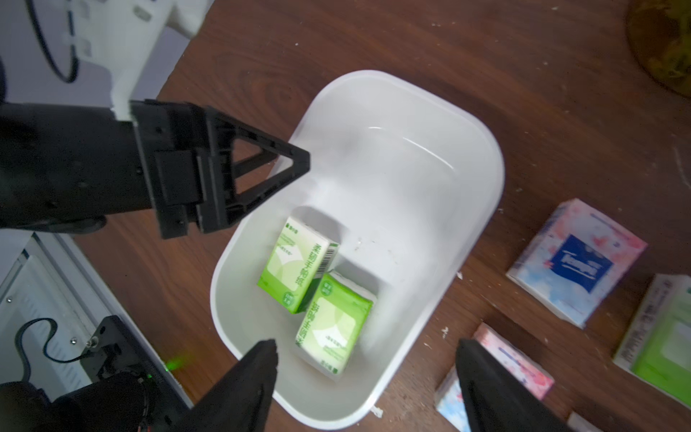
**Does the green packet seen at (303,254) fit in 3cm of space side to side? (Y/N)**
N

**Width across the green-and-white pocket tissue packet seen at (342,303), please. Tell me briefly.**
Just about 5.1cm.

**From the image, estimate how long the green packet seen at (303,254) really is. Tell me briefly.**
Looks like 7.3cm.

